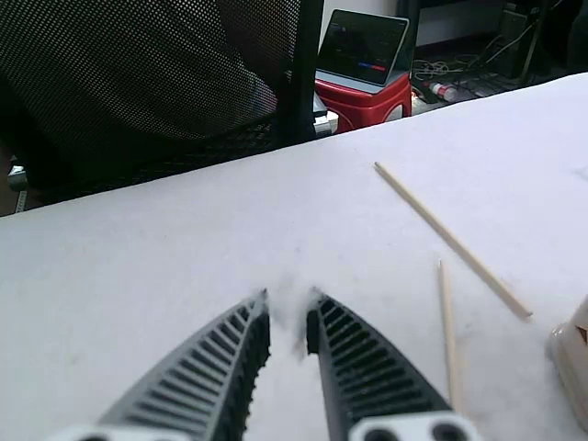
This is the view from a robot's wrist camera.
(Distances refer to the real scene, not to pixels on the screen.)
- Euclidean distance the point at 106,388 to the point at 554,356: 27 cm
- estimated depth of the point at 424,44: 250 cm
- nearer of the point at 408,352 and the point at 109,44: the point at 408,352
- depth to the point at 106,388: 25 cm
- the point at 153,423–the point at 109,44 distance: 50 cm
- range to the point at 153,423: 8 cm
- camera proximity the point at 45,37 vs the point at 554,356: the point at 554,356
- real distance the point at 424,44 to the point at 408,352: 262 cm
